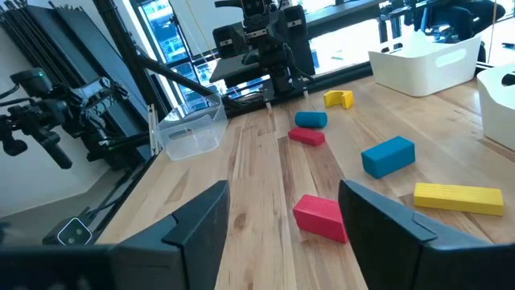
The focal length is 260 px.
Query: how far the blue bar block at (390, 156) from gripper fingers
In m, please. Reply in plain English.
Result: The blue bar block at (390, 156) is located 0.270 m from the end effector's fingertips.
Query: Tool tip moves 0.3 m along its heading. Still short of the red block at (317, 213) afterwards?
Result: No.
Query: For the next grasp on the red block at (317, 213), shift left or shift right? Reply in plain English.
Result: Measured against the claw, the red block at (317, 213) lies right.
